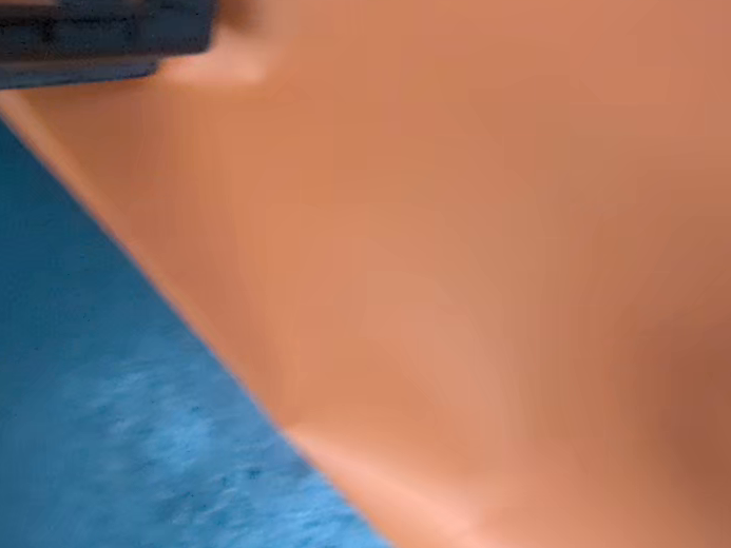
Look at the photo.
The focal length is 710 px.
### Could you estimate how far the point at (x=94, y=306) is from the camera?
20.6 centimetres.

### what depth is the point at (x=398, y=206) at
18.5 centimetres.

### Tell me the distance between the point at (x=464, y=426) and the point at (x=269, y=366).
5.1 centimetres.

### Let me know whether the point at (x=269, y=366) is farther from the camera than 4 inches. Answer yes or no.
Yes.

